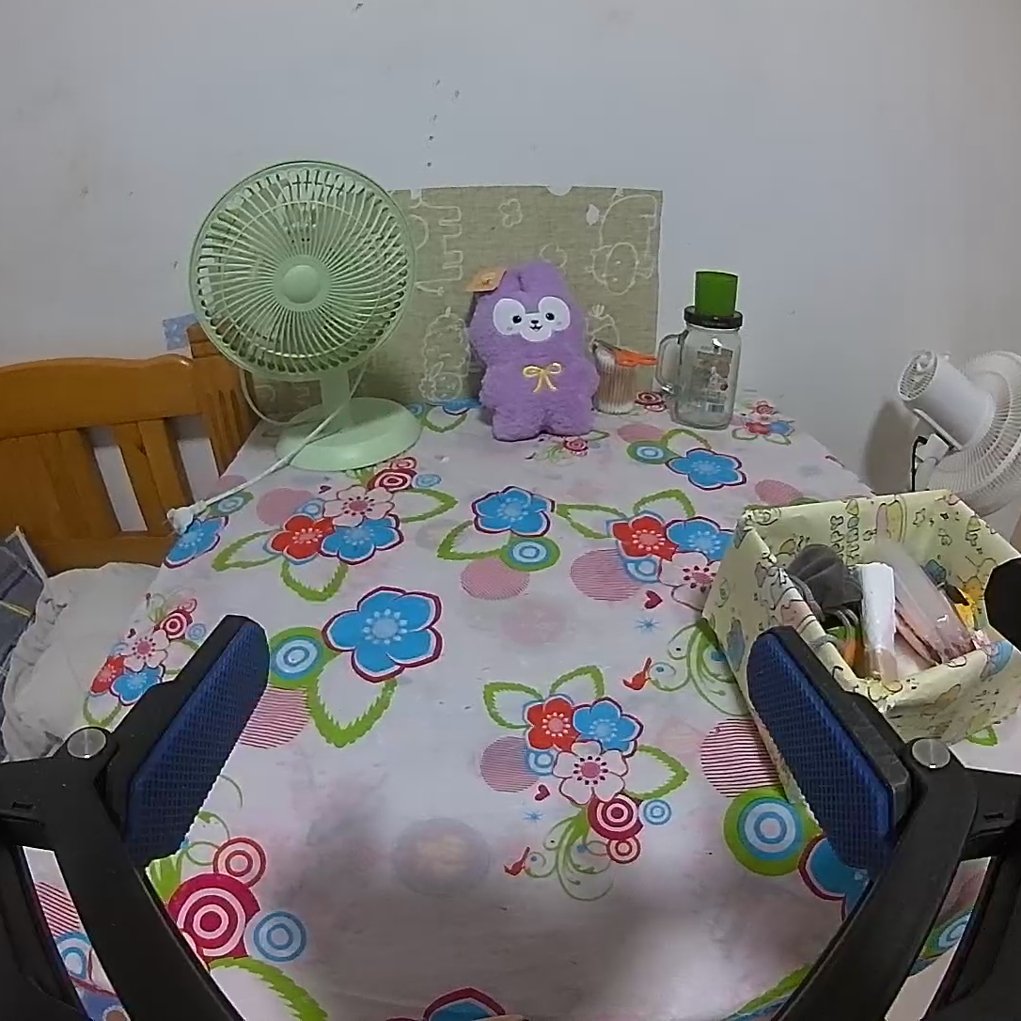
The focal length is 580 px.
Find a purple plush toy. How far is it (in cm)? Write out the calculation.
Pixel: (526, 331)
Endpoints: (484, 360), (584, 342)
Span in the image = sqrt((584 - 484)^2 + (360 - 342)^2) = 102 px
Physical span ≈ 12.0 cm
Distance from the camera = focal length * physical span / span in the image = 580 * 12.0 / 102 = 68.2 cm
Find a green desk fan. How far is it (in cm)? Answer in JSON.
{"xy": [302, 259], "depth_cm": 46.9}
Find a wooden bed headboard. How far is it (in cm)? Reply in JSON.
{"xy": [9, 437], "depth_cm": 68.3}
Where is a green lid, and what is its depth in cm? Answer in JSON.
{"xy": [714, 289], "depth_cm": 62.1}
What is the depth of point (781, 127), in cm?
66.0
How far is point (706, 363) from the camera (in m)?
0.66
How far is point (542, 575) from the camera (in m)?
0.44
